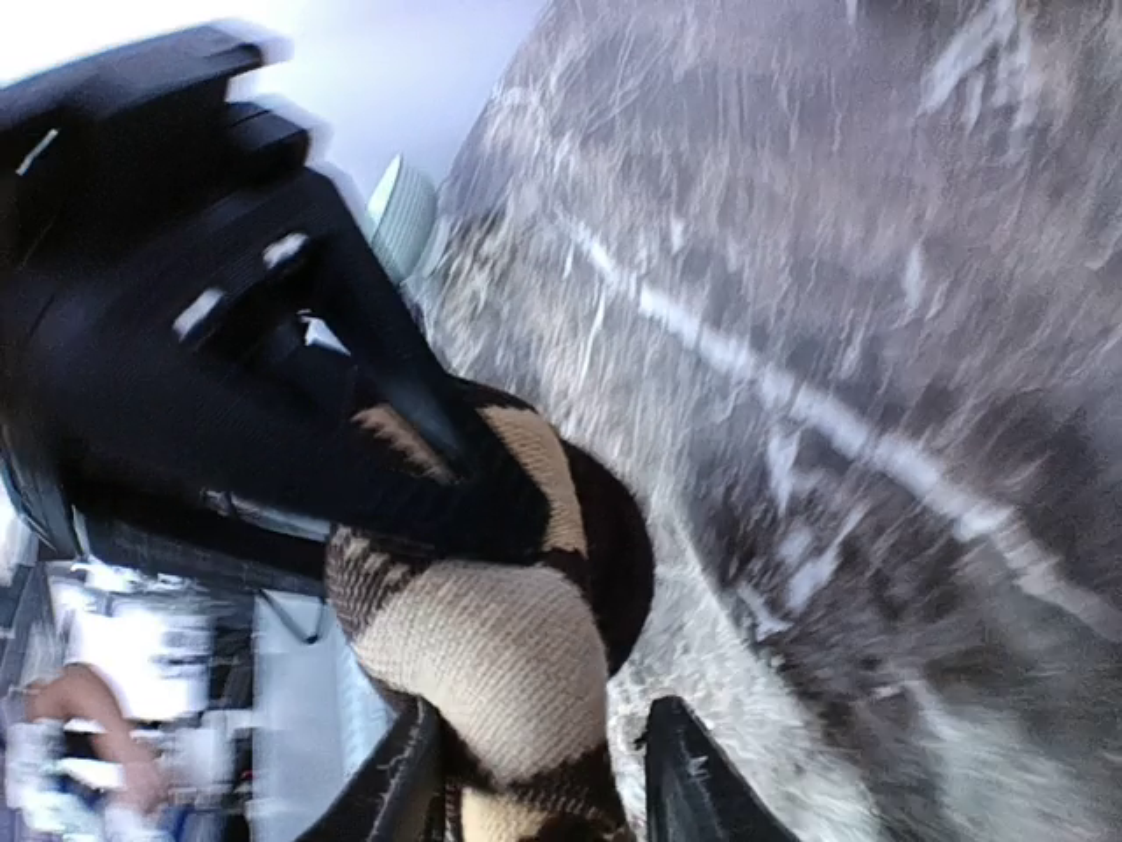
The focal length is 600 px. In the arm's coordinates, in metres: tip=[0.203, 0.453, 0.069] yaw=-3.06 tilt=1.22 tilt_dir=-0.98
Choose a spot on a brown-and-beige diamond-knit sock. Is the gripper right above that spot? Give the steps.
Brown-and-beige diamond-knit sock: at (493, 641)
Going straight down, the gripper lands at: (546, 726)
Error right in the picture: about 0.013 m (as if seen from straight overhead; perspective puts the point's pixel left of the landing spot)
Error up in the picture: about 0.012 m
Picture right, in the arm's axes = (cos(yaw), sin(yaw)) = (cos(-3.06), sin(-3.06)) = (-0.997, -0.082)
Picture up, in the arm's axes = (-sin(yaw), cos(yaw)) = (0.082, -0.997)
Move = error right * picture right + error up * picture up = 0.013 * (-0.997, -0.082) + 0.012 * (0.082, -0.997) = (-0.012, -0.013) m
New position = tip + move = (0.203, 0.453) + (-0.012, -0.013) = (0.191, 0.440) m
Distance to move = sqrt((-0.012)^2 + (-0.013)^2) = 0.018 m
Lined up (within 0.02 m)? 0.018 < 0.02, so yes
